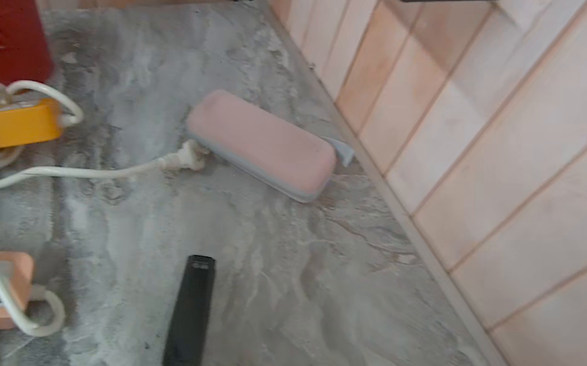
> I'd like to know how much farther the surface at (214, 20) is than the surface at (321, 352) from where the camera is. [millimetres]
265 millimetres
> How much depth separates the surface at (486, 60) from the surface at (26, 62), in millimetres?
68 millimetres
> Which of the surface at (17, 68) and the surface at (25, 238) is at the front, depth-wise?
the surface at (25, 238)
> the depth at the surface at (89, 162), in millimetres?
442 millimetres
> What is the true 3D distance from the surface at (321, 352) to the surface at (17, 68), in millimetres?
426 millimetres
